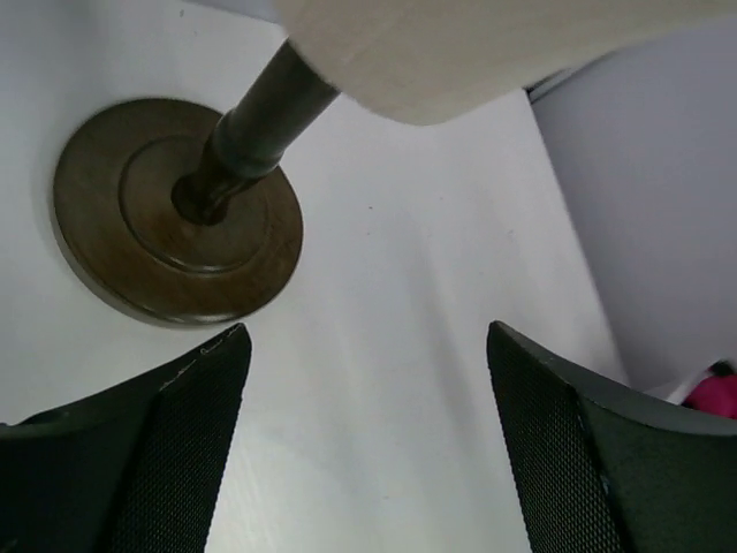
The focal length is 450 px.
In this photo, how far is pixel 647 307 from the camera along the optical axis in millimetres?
666

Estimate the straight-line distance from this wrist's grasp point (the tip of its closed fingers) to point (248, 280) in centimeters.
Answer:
16.4

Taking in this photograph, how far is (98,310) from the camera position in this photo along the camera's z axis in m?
0.251

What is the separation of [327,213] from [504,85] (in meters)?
0.269

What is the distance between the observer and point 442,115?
0.437ft

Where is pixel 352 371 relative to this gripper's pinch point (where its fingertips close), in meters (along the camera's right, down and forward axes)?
(-0.013, 0.053, 0.201)

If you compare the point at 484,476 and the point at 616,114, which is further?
the point at 616,114

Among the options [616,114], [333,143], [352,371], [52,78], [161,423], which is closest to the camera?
[161,423]

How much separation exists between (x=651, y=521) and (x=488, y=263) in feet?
1.476

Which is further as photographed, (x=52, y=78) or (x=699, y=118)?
(x=699, y=118)

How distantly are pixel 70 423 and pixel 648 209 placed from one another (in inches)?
29.14

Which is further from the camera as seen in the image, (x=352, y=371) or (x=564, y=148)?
(x=564, y=148)

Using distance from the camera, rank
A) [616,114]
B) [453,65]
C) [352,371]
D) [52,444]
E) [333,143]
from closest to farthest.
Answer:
[52,444] → [453,65] → [352,371] → [333,143] → [616,114]

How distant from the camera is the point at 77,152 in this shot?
247 millimetres

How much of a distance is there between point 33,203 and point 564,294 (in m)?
0.568

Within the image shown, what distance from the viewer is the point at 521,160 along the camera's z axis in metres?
0.621

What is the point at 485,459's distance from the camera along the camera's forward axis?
1.370 ft

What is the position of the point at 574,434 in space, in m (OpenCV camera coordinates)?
(0.040, 0.031, 0.089)

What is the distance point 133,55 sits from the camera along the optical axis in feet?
0.999

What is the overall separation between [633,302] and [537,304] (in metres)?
0.236

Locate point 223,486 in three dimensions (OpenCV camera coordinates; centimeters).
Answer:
(-8.9, 12.4, 26.8)

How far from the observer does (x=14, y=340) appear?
224mm

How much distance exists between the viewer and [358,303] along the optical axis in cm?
37.1

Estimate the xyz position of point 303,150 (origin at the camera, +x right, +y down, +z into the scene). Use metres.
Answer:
(-0.058, -0.109, 0.378)

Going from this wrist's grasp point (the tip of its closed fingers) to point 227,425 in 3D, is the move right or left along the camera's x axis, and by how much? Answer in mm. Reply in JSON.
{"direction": "left", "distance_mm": 39}

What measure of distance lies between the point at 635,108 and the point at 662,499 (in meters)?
0.723

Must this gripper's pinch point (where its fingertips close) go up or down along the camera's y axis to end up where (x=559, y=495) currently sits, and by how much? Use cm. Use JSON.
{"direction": "down", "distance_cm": 2.9}
